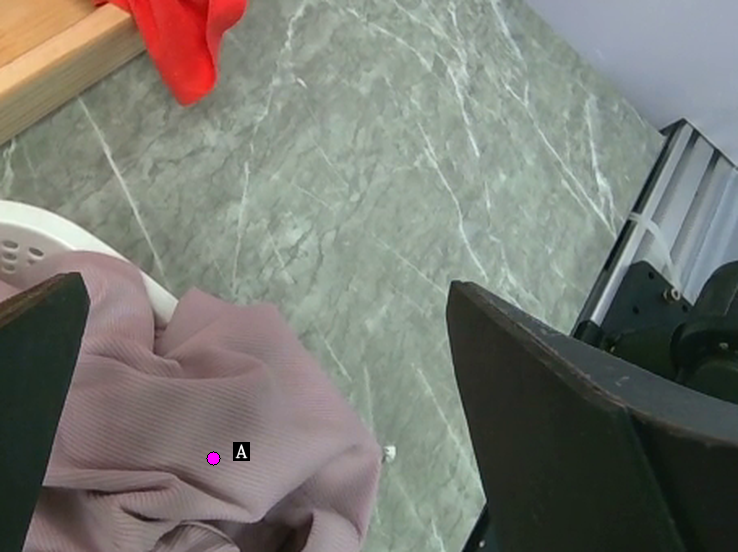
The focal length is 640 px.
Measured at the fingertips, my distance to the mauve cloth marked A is 0.094 metres.
